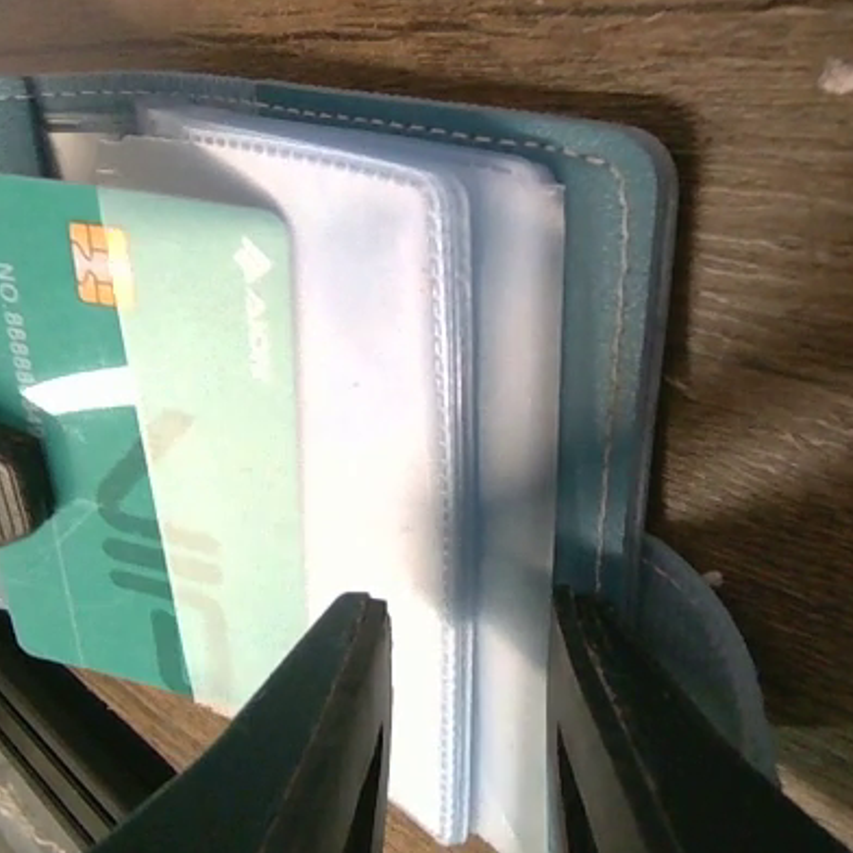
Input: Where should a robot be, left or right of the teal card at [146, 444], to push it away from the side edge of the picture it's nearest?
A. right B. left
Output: B
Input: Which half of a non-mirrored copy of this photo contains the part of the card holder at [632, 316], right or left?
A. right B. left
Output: A
